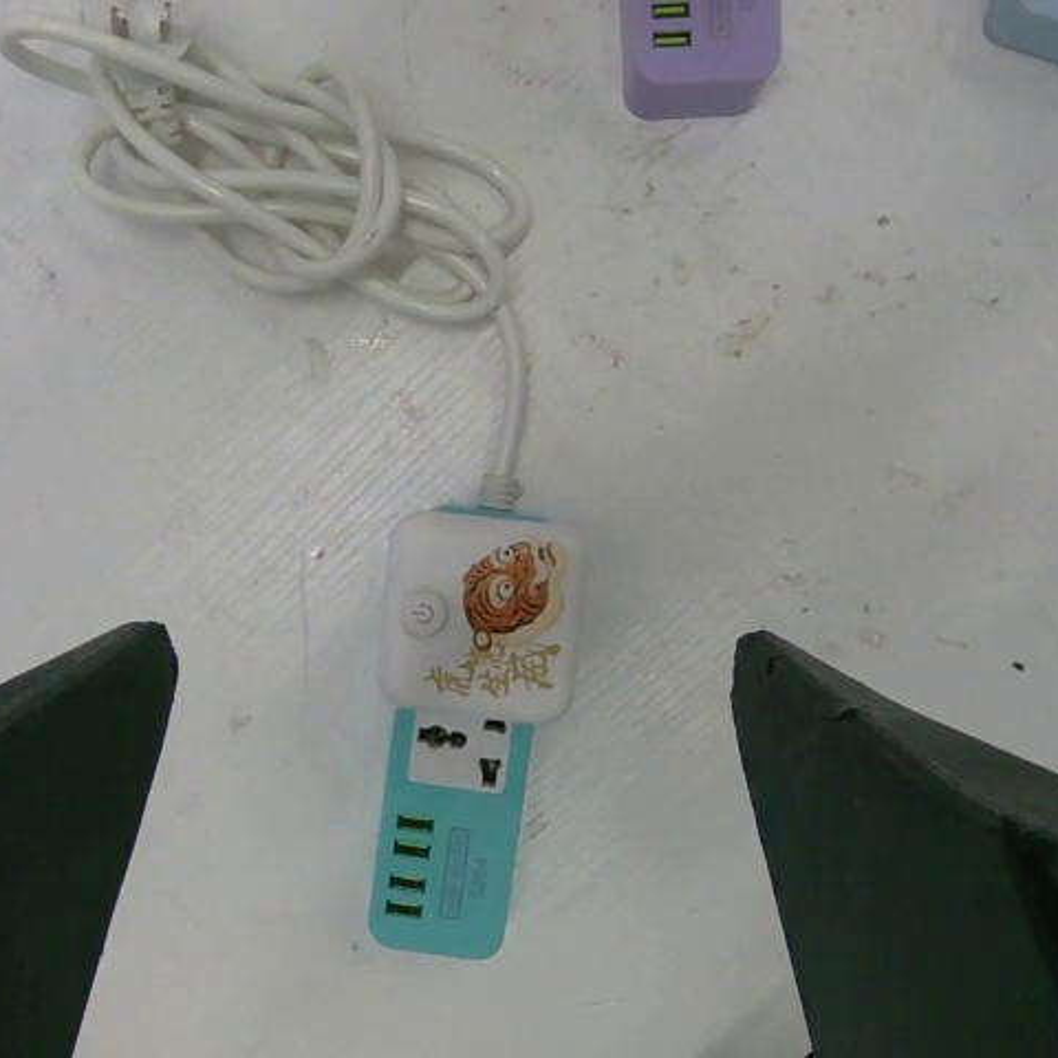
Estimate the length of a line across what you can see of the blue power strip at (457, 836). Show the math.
Actual span ~ 4.8 cm
Opposite edges: (380, 826), (515, 844)
Apparent span = sqrt((515 - 380)**2 + (844 - 826)**2) = 136 px
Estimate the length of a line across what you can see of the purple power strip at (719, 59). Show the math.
Actual span ~ 5.1 cm
Opposite edges: (624, 59), (779, 59)
Apparent span = 779 - 624 = 155 px
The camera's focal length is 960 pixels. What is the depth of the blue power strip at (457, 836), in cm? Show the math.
Distance = focal length * actual span / apparent span = 960 * 4.8 / 136 = 33.9 cm
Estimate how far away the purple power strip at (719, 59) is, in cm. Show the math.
Distance = focal length * actual span / apparent span = 960 * 5.1 / 155 = 31.6 cm
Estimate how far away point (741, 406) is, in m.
0.352
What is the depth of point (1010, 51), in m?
0.342
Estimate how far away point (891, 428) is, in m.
0.351
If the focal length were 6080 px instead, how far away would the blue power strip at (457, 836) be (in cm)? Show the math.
Distance = focal length * actual span / apparent span = 6080 * 4.8 / 136 = 214.6 cm
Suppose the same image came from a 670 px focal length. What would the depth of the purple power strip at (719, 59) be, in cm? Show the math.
Distance = focal length * actual span / apparent span = 670 * 5.1 / 155 = 22.0 cm
